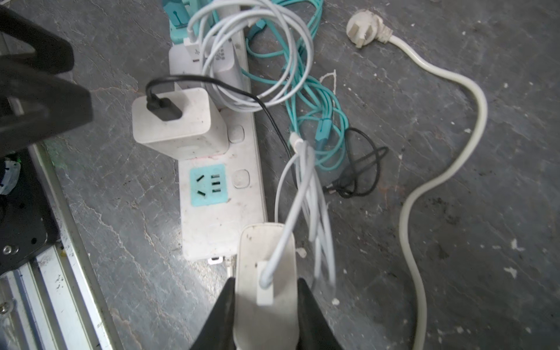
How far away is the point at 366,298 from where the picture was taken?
0.187 meters

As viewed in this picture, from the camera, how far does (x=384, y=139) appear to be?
21.3 centimetres

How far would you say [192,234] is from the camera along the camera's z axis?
176 millimetres

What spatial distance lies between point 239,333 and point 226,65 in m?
0.151

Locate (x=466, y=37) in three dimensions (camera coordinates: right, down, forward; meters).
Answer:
(0.233, -0.150, 0.230)

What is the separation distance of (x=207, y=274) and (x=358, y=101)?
239 mm

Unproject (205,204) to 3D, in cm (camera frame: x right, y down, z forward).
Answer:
(-5.7, 2.5, 17.9)

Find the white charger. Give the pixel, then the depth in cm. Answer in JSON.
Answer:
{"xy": [257, 245], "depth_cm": 8.8}

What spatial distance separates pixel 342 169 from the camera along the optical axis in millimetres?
209

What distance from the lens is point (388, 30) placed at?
0.729 ft

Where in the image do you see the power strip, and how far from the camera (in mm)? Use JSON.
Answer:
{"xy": [218, 221], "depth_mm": 176}

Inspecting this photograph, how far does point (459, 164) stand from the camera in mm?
201

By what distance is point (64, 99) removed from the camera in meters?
0.082

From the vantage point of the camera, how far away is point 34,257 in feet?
0.686

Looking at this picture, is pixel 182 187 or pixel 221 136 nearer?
pixel 221 136

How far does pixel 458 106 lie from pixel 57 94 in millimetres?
328

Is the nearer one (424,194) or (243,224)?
(243,224)

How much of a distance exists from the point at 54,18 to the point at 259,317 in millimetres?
424

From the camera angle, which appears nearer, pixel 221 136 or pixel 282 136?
pixel 221 136
